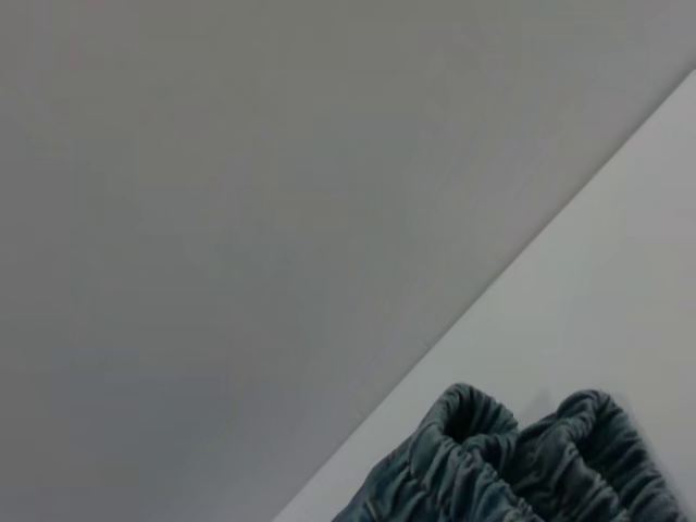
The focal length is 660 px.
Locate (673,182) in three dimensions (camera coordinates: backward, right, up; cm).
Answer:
(-30.0, 14.4, 3.6)

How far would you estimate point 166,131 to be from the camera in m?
0.31

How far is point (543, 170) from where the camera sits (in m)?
0.35

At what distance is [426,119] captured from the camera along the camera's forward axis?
0.33 meters

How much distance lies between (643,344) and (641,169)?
0.11 metres

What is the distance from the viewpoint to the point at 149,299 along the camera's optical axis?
0.35 meters

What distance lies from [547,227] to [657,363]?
12.8cm

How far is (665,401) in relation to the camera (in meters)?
0.23

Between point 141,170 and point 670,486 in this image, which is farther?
point 141,170

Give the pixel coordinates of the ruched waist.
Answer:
(511, 457)

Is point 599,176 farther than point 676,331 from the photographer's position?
Yes

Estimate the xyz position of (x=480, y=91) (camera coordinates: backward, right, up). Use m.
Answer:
(-0.325, 0.061, 0.084)

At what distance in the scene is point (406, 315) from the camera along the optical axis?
0.38 meters

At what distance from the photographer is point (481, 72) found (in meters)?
0.32

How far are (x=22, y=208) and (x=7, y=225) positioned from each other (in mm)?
12

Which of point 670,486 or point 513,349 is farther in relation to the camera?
point 513,349

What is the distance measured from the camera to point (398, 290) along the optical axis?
1.211 feet

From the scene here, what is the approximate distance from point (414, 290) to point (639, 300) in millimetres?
128
